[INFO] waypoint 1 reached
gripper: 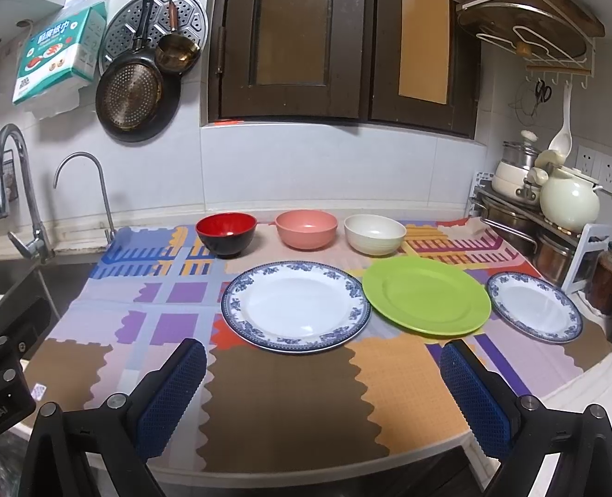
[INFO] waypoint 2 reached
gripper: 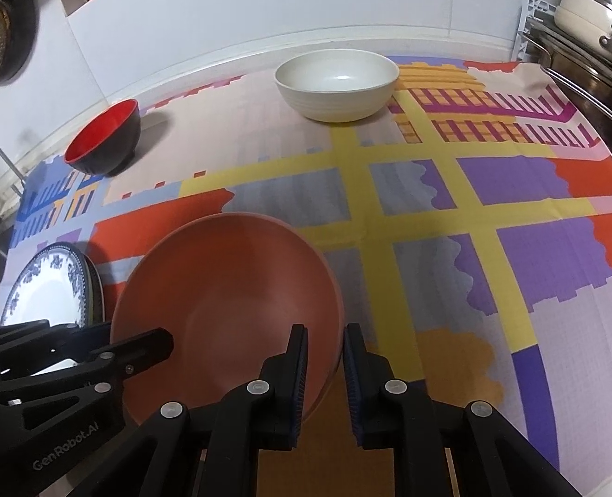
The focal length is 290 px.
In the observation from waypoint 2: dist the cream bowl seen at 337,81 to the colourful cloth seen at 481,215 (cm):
22.5
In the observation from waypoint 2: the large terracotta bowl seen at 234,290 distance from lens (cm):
17.5
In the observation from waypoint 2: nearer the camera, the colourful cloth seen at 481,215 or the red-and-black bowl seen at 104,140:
colourful cloth
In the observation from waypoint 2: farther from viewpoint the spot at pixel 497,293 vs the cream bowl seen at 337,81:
cream bowl seen at 337,81
